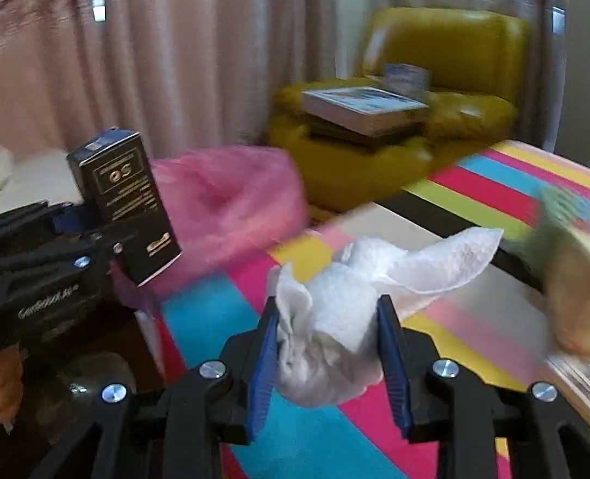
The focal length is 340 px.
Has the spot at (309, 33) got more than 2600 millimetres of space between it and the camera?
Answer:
no
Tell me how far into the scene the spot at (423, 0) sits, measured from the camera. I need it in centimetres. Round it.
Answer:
Close to 141 centimetres.
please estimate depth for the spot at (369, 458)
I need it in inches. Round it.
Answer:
The depth is 6 inches.
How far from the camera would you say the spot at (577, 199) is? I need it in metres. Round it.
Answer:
Around 0.19 metres.
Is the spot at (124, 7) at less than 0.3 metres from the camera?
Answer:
no
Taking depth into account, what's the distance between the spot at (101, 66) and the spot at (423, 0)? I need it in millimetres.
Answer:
approx 1649 millimetres
